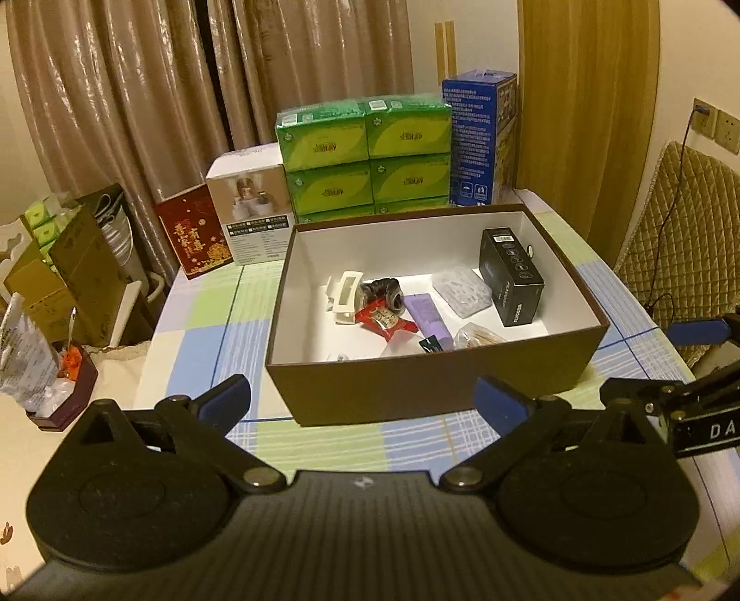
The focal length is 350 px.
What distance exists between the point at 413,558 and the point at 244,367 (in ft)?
1.367

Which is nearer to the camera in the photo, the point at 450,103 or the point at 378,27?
the point at 450,103

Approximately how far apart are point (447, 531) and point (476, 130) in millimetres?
502

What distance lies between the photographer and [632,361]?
365 mm

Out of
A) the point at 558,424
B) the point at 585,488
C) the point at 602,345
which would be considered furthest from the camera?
the point at 602,345

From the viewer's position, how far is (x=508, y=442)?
0.231ft

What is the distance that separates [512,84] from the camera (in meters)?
0.472

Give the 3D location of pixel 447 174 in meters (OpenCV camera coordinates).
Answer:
(0.118, -0.183, 0.478)

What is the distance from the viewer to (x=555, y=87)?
528 mm

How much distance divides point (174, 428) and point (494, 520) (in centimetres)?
7.4

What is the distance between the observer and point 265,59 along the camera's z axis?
2.959ft

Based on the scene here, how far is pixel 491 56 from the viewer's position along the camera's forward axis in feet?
1.803

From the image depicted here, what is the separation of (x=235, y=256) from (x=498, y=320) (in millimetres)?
433

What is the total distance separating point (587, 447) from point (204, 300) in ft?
1.808

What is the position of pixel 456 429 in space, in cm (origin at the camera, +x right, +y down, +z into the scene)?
(9.5, 13.8, 34.0)

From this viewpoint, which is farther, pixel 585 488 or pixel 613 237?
pixel 613 237

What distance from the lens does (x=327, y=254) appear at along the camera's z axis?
0.472m

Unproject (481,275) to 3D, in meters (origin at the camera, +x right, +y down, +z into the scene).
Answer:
(0.167, -0.034, 0.489)

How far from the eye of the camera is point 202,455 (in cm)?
6.5

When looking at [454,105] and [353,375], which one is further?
[454,105]

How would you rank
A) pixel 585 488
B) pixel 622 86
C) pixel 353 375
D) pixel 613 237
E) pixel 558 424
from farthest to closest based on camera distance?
pixel 613 237
pixel 622 86
pixel 353 375
pixel 558 424
pixel 585 488

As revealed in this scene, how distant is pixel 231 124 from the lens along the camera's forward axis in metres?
1.033

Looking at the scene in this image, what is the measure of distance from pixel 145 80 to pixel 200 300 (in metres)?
0.943
